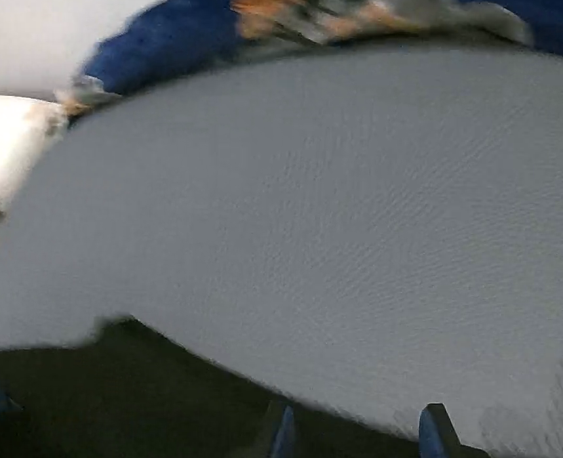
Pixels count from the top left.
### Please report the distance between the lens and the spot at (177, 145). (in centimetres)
38.9 cm

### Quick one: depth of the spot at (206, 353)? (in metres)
0.220 m

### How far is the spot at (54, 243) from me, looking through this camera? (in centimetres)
38.4 cm

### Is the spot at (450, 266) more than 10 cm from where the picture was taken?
Yes

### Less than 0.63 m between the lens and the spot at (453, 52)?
Yes

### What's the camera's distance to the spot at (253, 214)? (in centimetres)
27.8 cm

